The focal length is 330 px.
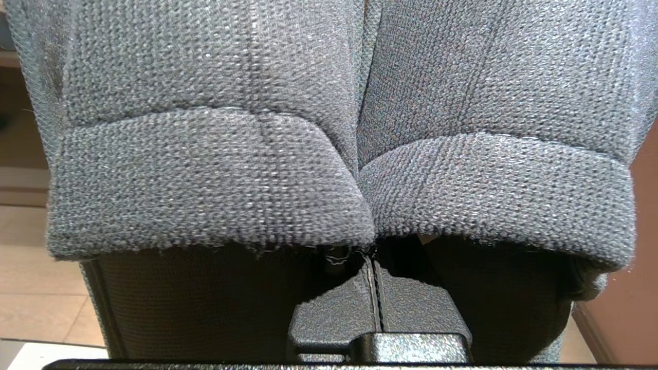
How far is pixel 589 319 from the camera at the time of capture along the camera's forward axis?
31.64 inches

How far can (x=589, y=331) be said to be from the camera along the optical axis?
2.612 feet

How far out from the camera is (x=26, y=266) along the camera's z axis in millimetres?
775

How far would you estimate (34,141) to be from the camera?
3.172 feet

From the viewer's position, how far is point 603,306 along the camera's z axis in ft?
2.543

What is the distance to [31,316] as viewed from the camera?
2.293 ft

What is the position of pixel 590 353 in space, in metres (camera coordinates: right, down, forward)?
(0.614, 0.401, 0.776)

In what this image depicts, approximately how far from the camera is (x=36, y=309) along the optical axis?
0.708 meters

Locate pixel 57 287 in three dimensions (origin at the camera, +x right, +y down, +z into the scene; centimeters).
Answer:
(-62.7, 23.5, 75.0)

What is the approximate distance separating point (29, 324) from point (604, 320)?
1277mm

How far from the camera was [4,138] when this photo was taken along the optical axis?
3.153ft

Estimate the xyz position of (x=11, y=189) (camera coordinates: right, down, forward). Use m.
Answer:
(-0.828, 0.014, 0.846)

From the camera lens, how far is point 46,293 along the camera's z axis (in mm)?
736
